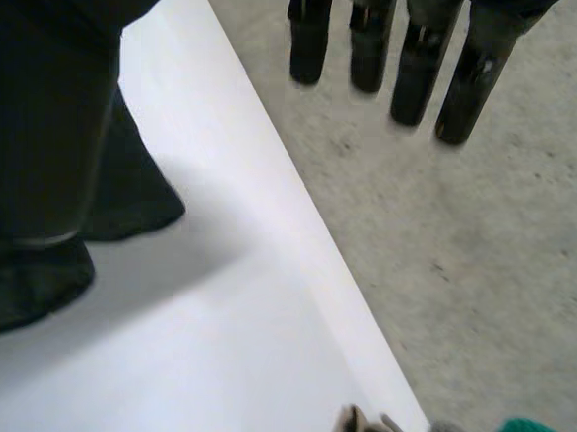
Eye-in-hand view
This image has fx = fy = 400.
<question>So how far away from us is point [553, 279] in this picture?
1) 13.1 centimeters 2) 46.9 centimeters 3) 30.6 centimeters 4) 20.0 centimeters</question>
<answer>2</answer>
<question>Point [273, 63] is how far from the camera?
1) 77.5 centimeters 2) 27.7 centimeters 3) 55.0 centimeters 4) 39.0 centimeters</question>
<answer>3</answer>
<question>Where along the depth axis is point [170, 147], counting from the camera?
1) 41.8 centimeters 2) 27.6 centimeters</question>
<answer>2</answer>
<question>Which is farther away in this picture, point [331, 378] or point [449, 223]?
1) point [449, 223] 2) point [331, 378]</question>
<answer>1</answer>
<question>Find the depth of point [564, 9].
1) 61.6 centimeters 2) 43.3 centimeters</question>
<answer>2</answer>
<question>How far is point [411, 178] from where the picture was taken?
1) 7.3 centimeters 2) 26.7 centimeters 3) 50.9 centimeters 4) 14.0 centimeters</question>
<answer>3</answer>
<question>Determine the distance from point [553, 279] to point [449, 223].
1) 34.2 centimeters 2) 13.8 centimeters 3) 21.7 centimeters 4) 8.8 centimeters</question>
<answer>2</answer>
